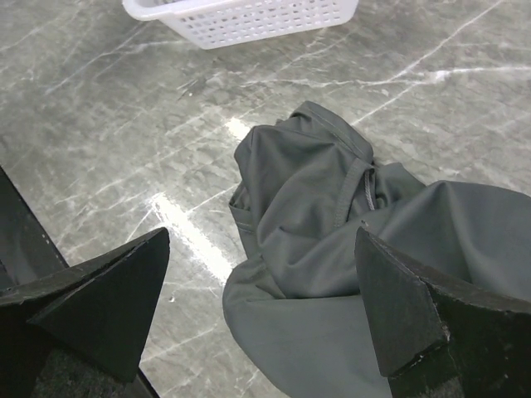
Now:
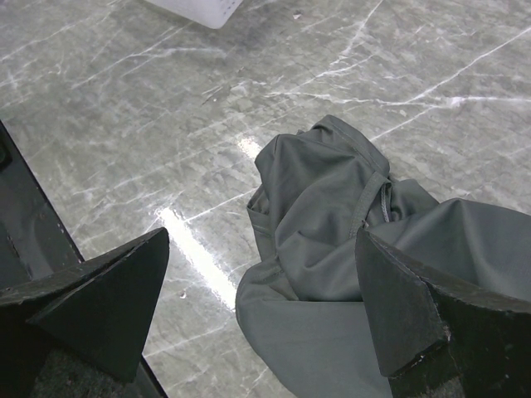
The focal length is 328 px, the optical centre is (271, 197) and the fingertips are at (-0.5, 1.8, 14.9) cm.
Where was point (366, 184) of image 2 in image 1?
[348, 172]
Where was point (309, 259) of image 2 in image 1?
[292, 255]
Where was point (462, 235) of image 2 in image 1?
[449, 220]
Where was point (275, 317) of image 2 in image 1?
[262, 317]
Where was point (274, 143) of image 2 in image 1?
[250, 135]
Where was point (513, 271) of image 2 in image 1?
[503, 255]
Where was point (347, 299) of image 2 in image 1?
[333, 295]
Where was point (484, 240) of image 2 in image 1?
[472, 223]
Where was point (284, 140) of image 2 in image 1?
[260, 132]
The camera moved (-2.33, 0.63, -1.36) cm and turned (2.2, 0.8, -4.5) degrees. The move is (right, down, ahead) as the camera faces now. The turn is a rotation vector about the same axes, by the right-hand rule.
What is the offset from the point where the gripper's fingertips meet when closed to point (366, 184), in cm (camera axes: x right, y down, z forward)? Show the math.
In image 1: (348, 172)
Lens distortion: small
With the camera's turn undone = (348, 172) rotated by (-2.2, -0.8, 4.5) degrees = (344, 191)
Parallax in x = 344 − 366 = -22 px
Pixels from centre = 344 − 271 = 73 px
Depth = (focal length × move right − pixels from centre × move ahead) / parallax = (328 × (-2.33) − 73 × (-1.36)) / (-22) = (-764.24 − (-99.28)) / (-22) = -664.96 / (-22) = 30.2 cm
Right of the camera = (x − centre x) × depth / focal length = (366 − 271) × 30.2 / 328 = 8.7 cm
Down from the camera = (y − centre y) × depth / focal length = (184 − 197) × 30.2 / 328 = -1.2 cm
Offset = (right, down, depth) − fingertips = (8.7, -1.2, 30.2) − (-0.5, 1.8, 14.9) = (9.2, -3.0, 15.3) cm
Between the fingers? no
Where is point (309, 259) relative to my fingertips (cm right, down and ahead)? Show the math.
In image 1: (292, 255)
Lens distortion: small
With the camera's turn undone = (292, 255) rotated by (-2.2, -0.8, 4.5) degrees = (282, 269)
Parallax in x = 282 − 309 = -27 px
Pixels from centre = 282 − 271 = 11 px
Depth = (focal length × move right − pixels from centre × move ahead) / parallax = (328 × (-2.33) − 11 × (-1.36)) / (-27) = (-764.24 − (-14.96)) / (-27) = -749.28 / (-27) = 27.8 cm
Right of the camera = (x − centre x) × depth / focal length = (309 − 271) × 27.8 / 328 = 3.2 cm
Down from the camera = (y − centre y) × depth / focal length = (259 − 197) × 27.8 / 328 = 5.3 cm
Offset = (right, down, depth) − fingertips = (3.2, 5.3, 27.8) − (-0.5, 1.8, 14.9) = (3.7, 3.5, 12.9) cm
Between the fingers? no
